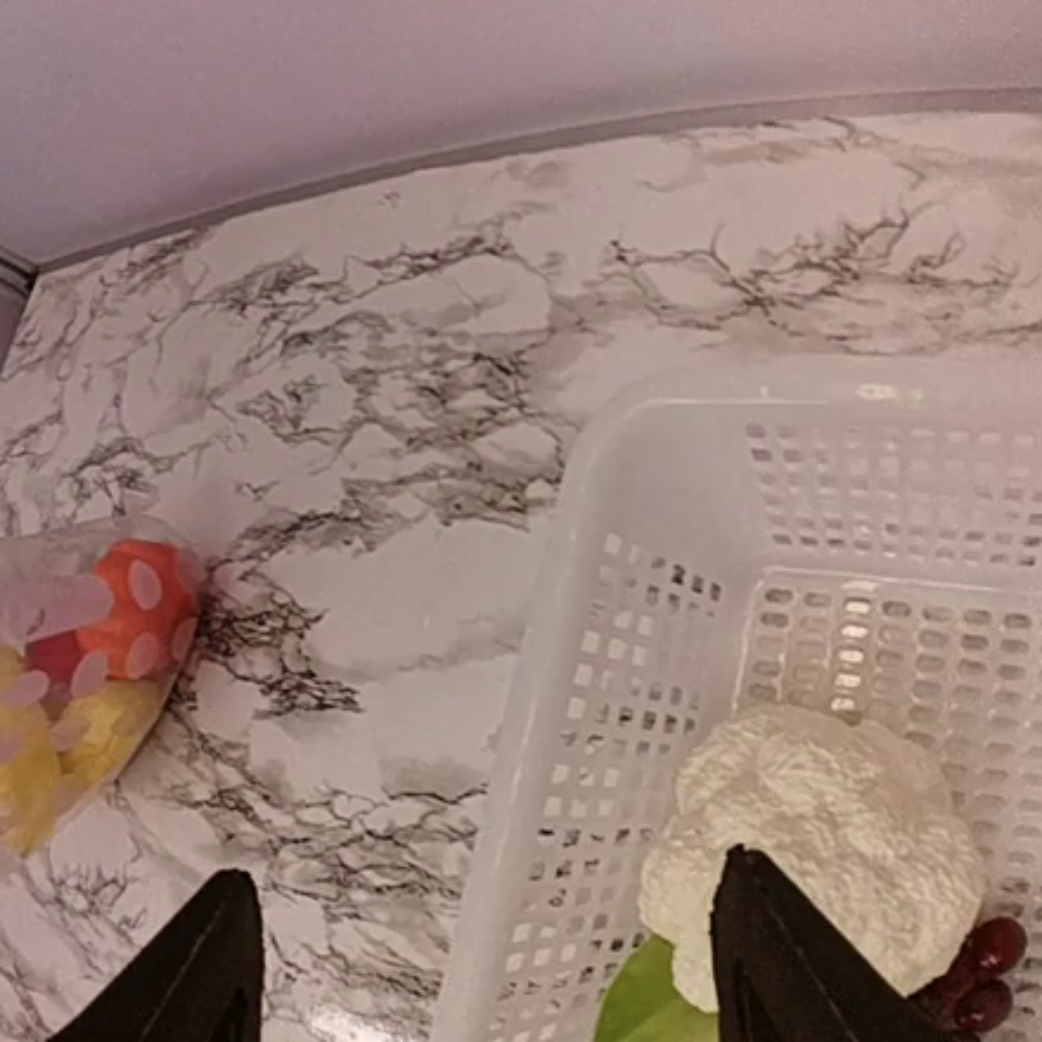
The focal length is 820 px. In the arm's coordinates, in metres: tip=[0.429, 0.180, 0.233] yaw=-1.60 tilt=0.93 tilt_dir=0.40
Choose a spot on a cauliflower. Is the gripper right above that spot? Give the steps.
Cauliflower: pixel (846, 803)
Spot straight below the gripper: (733, 828)
Error right in the image ≈ 0.035 m
Error up in the image ≈ 0.005 m
Image right, in the arm's axes = (cos(yaw), sin(yaw)) = (cos(-1.60), sin(-1.60)) = (-0.029, -1.000)
Image up, in the arm's axes = (-sin(yaw), cos(yaw)) = (1.000, -0.029)
Move = error right × image right + error up × image up = 0.035 × (-0.029, -1.000) + 0.005 × (1.000, -0.029) = (0.004, -0.035) m
Target = tip + move = (0.429, 0.180) + (0.004, -0.035) = (0.433, 0.145) m
Length of the move = √(0.004² + (-0.035)²) = 0.035 m
Lined up (within 0.02 m)? 0.035 ≥ 0.02, so no
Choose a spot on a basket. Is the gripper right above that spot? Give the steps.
Basket: pixel (988, 560)
Spot straight below the gripper: (733, 828)
Error right in the image ≈ 0.094 m
Error up in the image ≈ 0.081 m
Image right, in the arm's axes = (cos(yaw), sin(yaw)) = (cos(-1.60), sin(-1.60)) = (-0.029, -1.000)
Image up, in the arm's axes = (-sin(yaw), cos(yaw)) = (1.000, -0.029)
Move = error right × image right + error up × image up = 0.094 × (-0.029, -1.000) + 0.081 × (1.000, -0.029) = (0.078, -0.096) m
Target = tip + move = (0.429, 0.180) + (0.078, -0.096) = (0.507, 0.084) m
Length of the move = √(0.078² + (-0.096)²) = 0.124 m
Lined up (within 0.02 m)? 0.124 ≥ 0.02, so no
